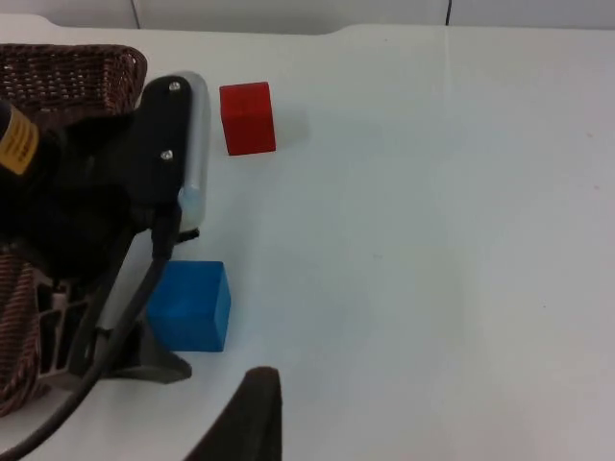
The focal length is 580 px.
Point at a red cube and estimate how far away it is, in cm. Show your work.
Location: (248, 117)
Edges: (243, 84), (251, 153)
Span in the image = sqrt((251 - 243)^2 + (153 - 84)^2) = 69 px
Real span ≈ 6.6 cm
Distance = focal length * real span / span in the image = 580 * 6.6 / 69 = 55.5 cm
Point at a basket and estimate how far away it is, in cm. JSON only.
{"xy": [66, 66], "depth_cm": 59.8}
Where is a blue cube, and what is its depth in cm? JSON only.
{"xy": [191, 305], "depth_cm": 40.8}
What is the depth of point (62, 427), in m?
0.406
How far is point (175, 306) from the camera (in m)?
0.409
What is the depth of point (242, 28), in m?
0.765
